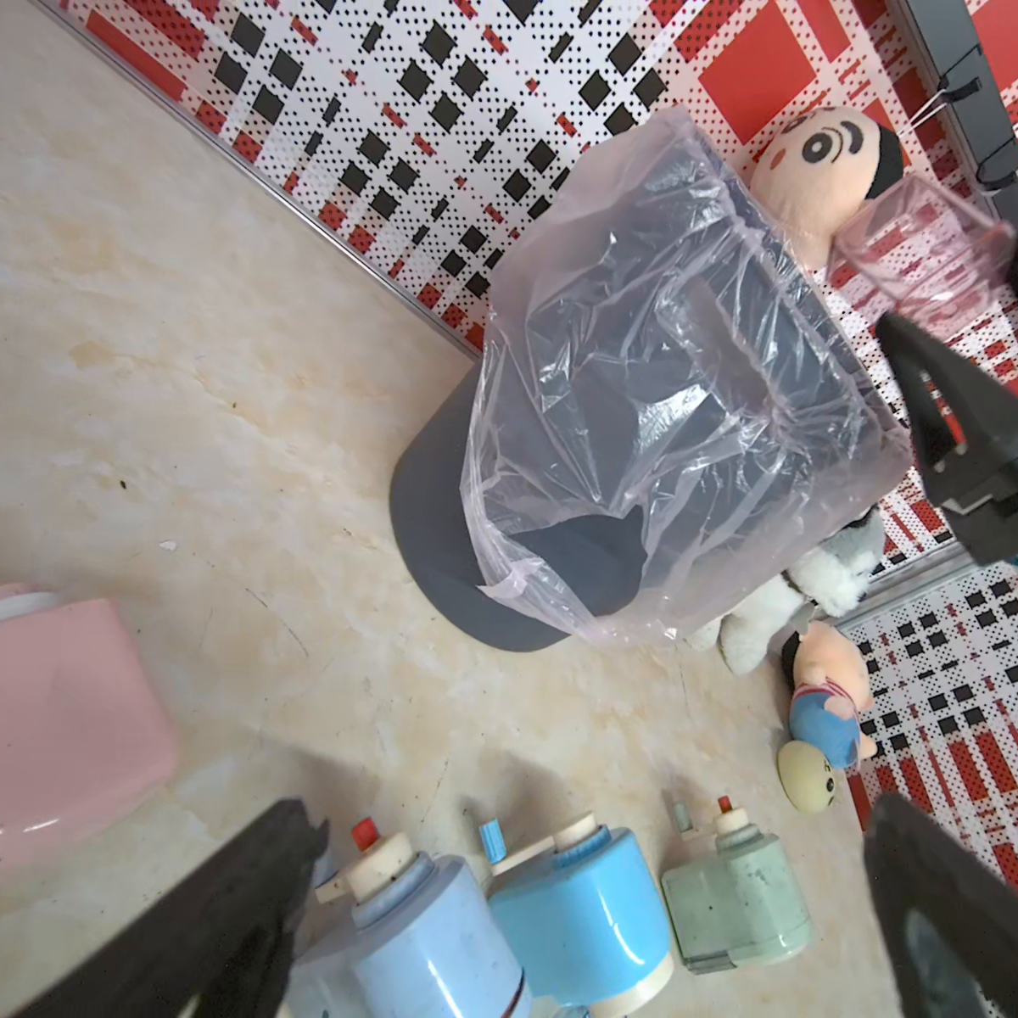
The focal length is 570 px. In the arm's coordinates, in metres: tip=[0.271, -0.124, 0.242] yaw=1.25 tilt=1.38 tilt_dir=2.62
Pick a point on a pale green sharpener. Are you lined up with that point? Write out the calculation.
Pale green sharpener: at (732, 891)
Going straight down, the gripper lands at: (119, 1011)
Gap right in the picture ≈ 0.316 m
Gap up in the picture ≈ 0.084 m
Picture right, in the arm's axes = (cos(yaw), sin(yaw)) = (cos(1.25), sin(1.25)) = (0.315, 0.949)
Picture up, in the arm's axes = (-sin(yaw), cos(yaw)) = (-0.949, 0.315)
Move = gap right × picture right + gap up × picture up = 0.316 × (0.315, 0.949) + 0.084 × (-0.949, 0.315) = (0.020, 0.326) m
New position = tip + move = (0.271, -0.124) + (0.020, 0.326) = (0.291, 0.202) m
Length of the move = √(0.020² + 0.326²) = 0.327 m
Lined up (within 0.02 m)? 0.327 ≥ 0.02, so no
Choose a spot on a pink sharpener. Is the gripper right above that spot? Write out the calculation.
Pink sharpener: at (19, 731)
Going straight down, the gripper lands at: (119, 1011)
Gap right in the picture ≈ -0.074 m
Gap up in the picture ≈ 0.043 m
Picture right, in the arm's axes = (cos(yaw), sin(yaw)) = (cos(1.25), sin(1.25)) = (0.315, 0.949)
Picture up, in the arm's axes = (-sin(yaw), cos(yaw)) = (-0.949, 0.315)
Move = gap right × picture right + gap up × picture up = -0.074 × (0.315, 0.949) + 0.043 × (-0.949, 0.315) = (-0.064, -0.057) m
New position = tip + move = (0.271, -0.124) + (-0.064, -0.057) = (0.207, -0.181) m
Length of the move = √((-0.064)² + (-0.057)²) = 0.086 m
Lined up (within 0.02 m)? 0.086 ≥ 0.02, so no
